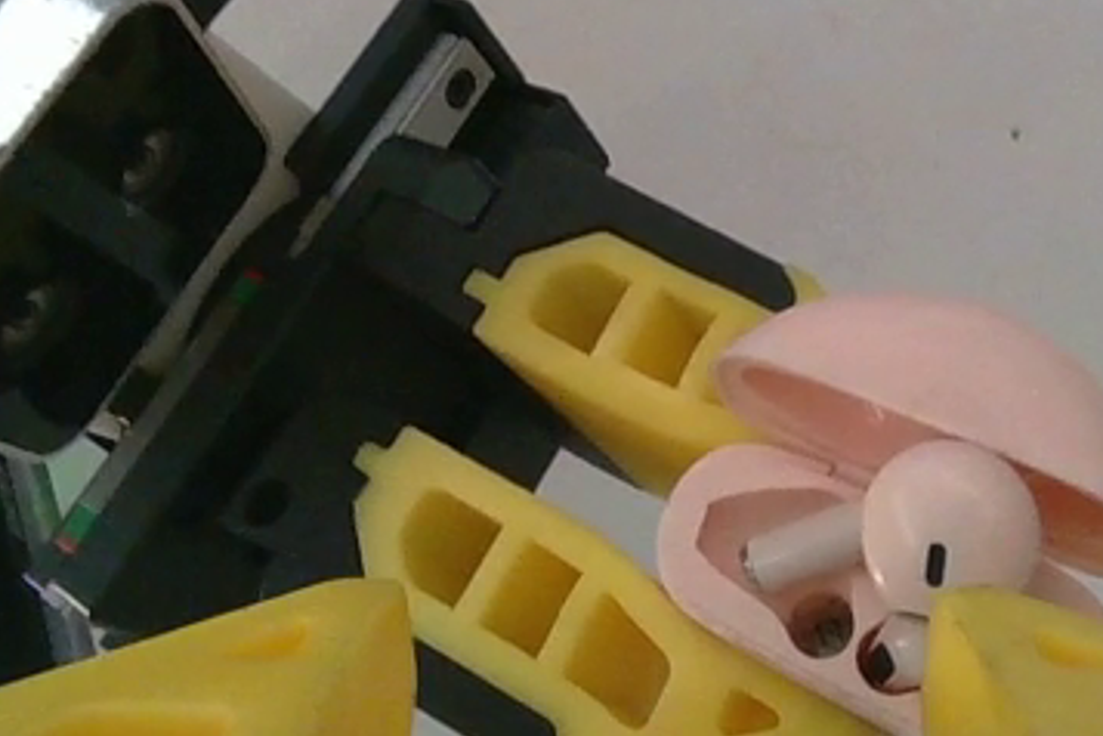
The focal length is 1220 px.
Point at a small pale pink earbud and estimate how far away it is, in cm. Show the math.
Pixel: (943, 514)
Endpoints: (873, 480), (911, 611)
Size in the image = √((911 - 873)² + (611 - 480)²) = 136 px
Real size ≈ 1.2 cm
Distance from the camera = focal length × real size / size in the image = 1220 × 1.2 / 136 = 10.8 cm
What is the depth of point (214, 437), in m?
0.146
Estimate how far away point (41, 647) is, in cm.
42.7
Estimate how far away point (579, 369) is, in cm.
14.4
